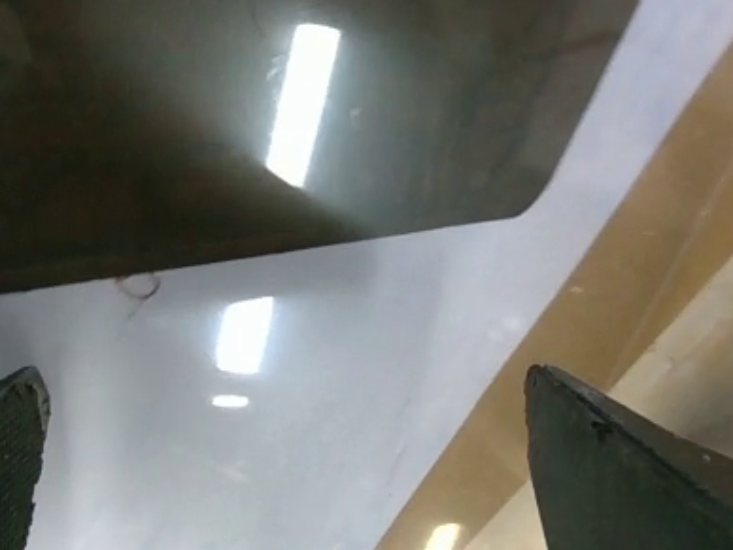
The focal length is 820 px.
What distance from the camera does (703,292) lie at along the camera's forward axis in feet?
0.779

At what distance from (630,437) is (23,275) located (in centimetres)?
10.1

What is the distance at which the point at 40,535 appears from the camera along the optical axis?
0.521 feet

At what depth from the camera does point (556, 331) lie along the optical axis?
0.210m

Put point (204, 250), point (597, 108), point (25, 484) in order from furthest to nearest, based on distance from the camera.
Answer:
point (597, 108)
point (204, 250)
point (25, 484)

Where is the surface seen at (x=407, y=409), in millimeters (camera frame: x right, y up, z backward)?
(9, -32, -195)

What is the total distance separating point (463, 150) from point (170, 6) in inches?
2.72

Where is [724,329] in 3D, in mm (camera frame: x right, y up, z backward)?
(103, -16, -248)

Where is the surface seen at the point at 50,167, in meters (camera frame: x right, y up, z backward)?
(-0.054, 0.018, -0.135)

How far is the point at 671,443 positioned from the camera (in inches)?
4.29

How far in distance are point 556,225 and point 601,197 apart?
0.014 meters

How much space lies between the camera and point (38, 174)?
135 mm

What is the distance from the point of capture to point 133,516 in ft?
0.552

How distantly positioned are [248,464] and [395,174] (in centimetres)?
7.0

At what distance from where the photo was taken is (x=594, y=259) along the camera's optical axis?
20.7 cm

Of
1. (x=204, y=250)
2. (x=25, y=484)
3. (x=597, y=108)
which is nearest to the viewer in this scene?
(x=25, y=484)

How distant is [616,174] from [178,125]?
0.353 feet

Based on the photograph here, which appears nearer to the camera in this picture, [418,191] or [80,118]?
[80,118]

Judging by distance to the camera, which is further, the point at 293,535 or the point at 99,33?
the point at 293,535

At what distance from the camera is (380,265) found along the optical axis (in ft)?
0.578

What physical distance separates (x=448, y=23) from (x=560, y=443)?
0.272 feet

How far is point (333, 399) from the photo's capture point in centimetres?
18.3

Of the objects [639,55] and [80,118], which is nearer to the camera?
[80,118]
